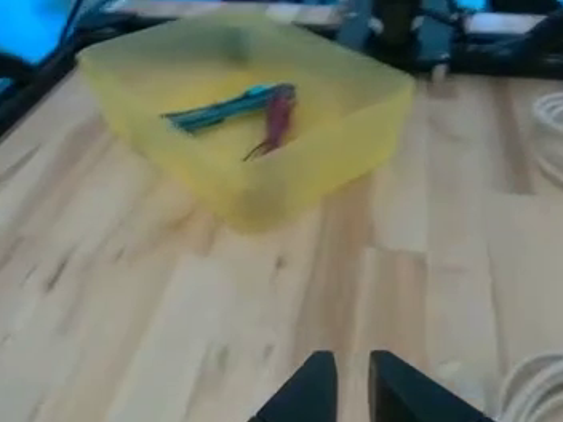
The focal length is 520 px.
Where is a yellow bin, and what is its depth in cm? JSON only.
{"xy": [181, 66], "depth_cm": 54.0}
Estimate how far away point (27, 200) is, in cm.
42.8
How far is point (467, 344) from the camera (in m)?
0.321
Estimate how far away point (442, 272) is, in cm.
36.4
